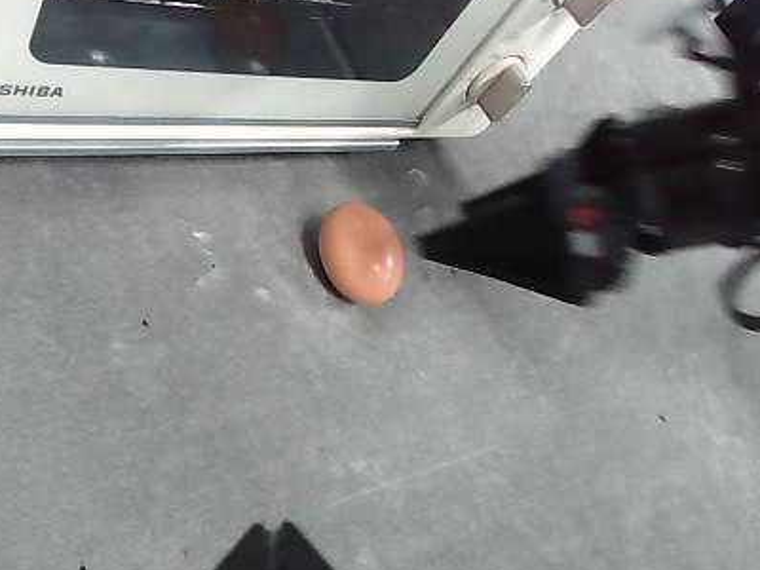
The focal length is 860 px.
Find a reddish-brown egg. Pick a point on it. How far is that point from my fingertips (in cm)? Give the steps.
Where the fingertips would meet: pixel (281, 546), depth ≈ 12.3 cm
Reddish-brown egg: pixel (360, 242), depth ≈ 47.0 cm
Ahead = object depth − fingertip depth = 47.0 − 12.3 = 34.7 cm
Right of the fingertips ≈ 4.6 cm
Down from the fingertips ≈ -8.3 cm
Distance = √(ahead² + right² + down²) = √(34.7² + 4.6² + (-8.3)²) = 36.0 cm
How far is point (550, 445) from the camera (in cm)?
49.6
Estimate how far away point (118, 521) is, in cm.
35.1
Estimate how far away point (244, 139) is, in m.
0.47
